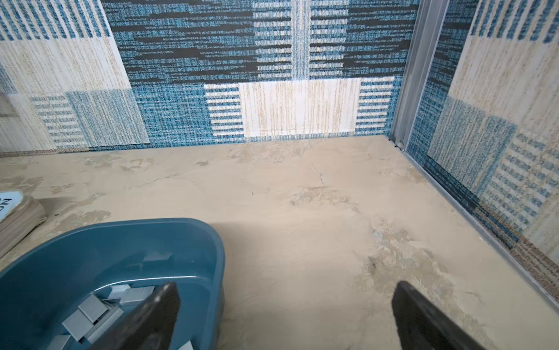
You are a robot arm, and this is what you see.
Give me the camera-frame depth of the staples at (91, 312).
0.201m.
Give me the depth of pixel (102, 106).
0.460m.
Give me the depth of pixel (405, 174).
0.357m.
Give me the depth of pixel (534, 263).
0.256m.
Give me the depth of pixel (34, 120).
0.467m.
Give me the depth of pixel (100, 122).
0.476m.
